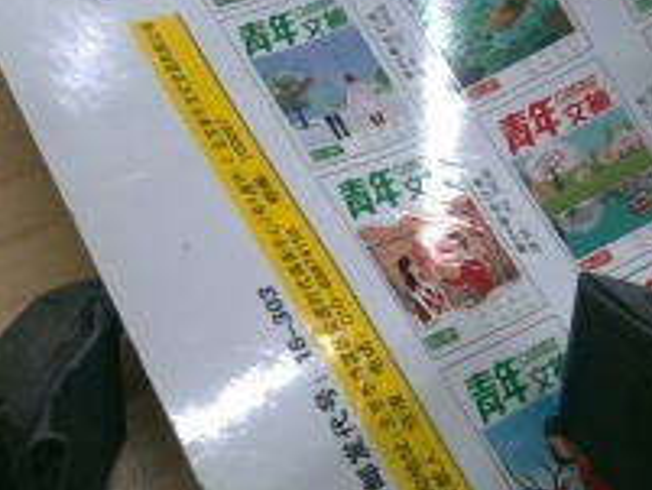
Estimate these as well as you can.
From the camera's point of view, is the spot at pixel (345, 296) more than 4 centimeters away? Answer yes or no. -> Yes
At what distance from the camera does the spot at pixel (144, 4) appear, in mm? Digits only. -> 114
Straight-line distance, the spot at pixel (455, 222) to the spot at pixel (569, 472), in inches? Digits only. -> 1.6
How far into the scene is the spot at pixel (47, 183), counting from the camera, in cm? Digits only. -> 12.3
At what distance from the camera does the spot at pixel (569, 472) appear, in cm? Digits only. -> 9.7
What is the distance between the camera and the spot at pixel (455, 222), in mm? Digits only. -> 113
